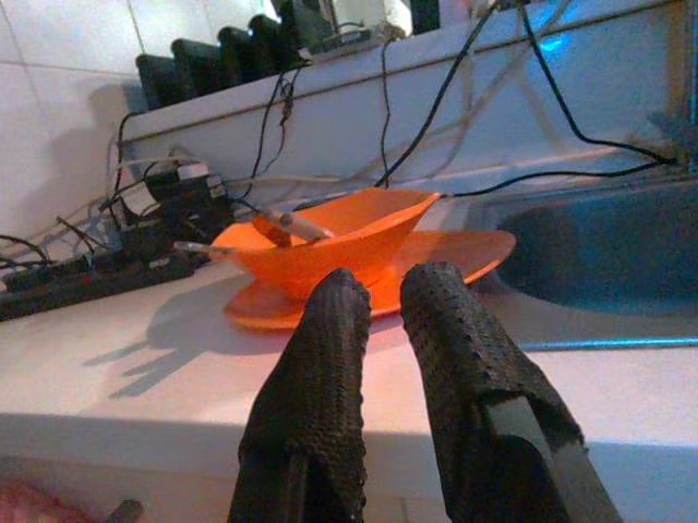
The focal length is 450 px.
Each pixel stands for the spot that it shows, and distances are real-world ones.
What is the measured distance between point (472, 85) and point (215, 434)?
1.833 ft

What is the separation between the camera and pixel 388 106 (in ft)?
2.128

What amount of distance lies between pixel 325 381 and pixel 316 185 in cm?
68.7

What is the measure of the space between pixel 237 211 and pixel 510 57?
49.1cm

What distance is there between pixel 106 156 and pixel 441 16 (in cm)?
61.9

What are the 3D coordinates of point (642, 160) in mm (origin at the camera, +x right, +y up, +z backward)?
(381, 135, -574)

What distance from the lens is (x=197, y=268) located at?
58.6cm

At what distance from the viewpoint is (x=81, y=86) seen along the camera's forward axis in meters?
0.771

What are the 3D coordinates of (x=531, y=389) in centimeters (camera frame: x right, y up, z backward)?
(2.6, -1.8, -6.4)

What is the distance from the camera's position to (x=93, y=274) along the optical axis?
1.806 ft

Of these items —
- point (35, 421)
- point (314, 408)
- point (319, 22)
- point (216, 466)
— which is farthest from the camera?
point (319, 22)

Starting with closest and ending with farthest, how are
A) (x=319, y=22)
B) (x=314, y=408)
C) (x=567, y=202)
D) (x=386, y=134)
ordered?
(x=314, y=408), (x=567, y=202), (x=386, y=134), (x=319, y=22)

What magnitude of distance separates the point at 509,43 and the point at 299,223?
489 mm

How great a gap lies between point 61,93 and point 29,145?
11.8 cm

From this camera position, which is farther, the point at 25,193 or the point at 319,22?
the point at 319,22

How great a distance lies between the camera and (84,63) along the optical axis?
2.570 ft

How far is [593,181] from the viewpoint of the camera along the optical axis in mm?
580

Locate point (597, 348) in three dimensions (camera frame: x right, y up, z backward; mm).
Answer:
(124, -43, -222)

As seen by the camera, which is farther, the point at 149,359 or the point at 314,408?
the point at 149,359

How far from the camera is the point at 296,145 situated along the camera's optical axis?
72.2cm

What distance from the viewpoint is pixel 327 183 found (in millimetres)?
726

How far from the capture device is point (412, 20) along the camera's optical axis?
66.5 centimetres

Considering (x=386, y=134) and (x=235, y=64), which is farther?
(x=235, y=64)
